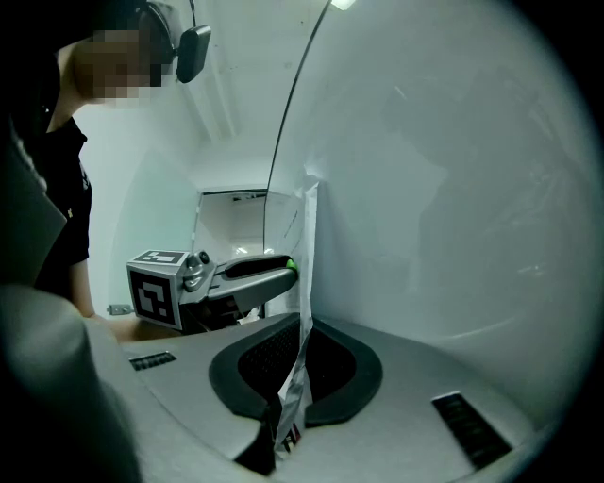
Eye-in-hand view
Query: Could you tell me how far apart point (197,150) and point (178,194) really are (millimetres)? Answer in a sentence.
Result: The straight-line distance between point (197,150) and point (178,194) is 1142 millimetres.
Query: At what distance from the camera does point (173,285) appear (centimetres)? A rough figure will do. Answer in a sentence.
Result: The estimated depth of point (173,285) from the camera is 10 centimetres.
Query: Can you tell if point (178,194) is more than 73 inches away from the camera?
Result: no
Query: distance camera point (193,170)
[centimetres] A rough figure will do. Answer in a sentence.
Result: Point (193,170) is at a depth of 165 centimetres.
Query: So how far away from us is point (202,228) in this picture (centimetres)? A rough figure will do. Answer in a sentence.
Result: Point (202,228) lies at roughly 158 centimetres from the camera.
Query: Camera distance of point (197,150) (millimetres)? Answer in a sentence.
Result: In this image, the depth of point (197,150) is roughly 1743 millimetres.
